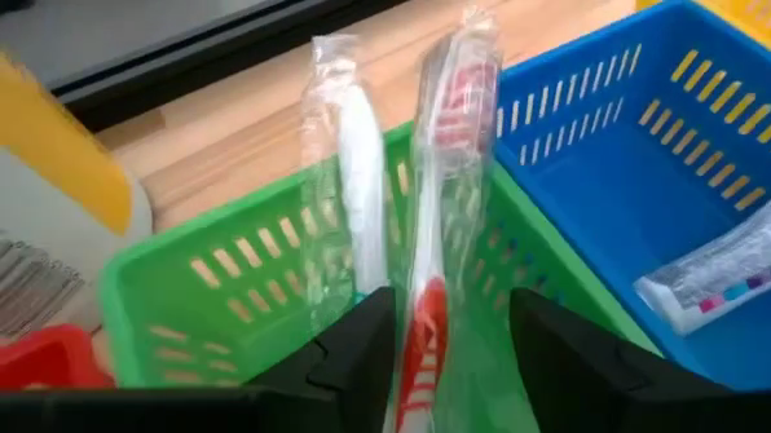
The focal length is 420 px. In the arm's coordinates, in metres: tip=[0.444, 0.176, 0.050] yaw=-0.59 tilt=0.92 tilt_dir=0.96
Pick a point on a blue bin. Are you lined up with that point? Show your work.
Blue bin: pixel (662, 122)
Where the gripper would land if lowered straight down: (456, 309)
Gap right in the image ≈ 0.103 m
Gap up in the image ≈ 0.105 m
Image right, in the arm's axes = (cos(yaw), sin(yaw)) = (cos(-0.59), sin(-0.59)) = (0.831, -0.556)
Image up, in the arm's axes = (-sin(yaw), cos(yaw)) = (0.556, 0.831)
Move = gap right × image right + gap up × image up = 0.103 × (0.831, -0.556) + 0.105 × (0.556, 0.831) = (0.144, 0.030) m
New position = tip + move = (0.444, 0.176) + (0.144, 0.030) = (0.588, 0.206) m
Distance to move = √(0.144² + 0.030²) = 0.147 m
Lined up (within 0.02 m)? 0.147 ≥ 0.02, so no
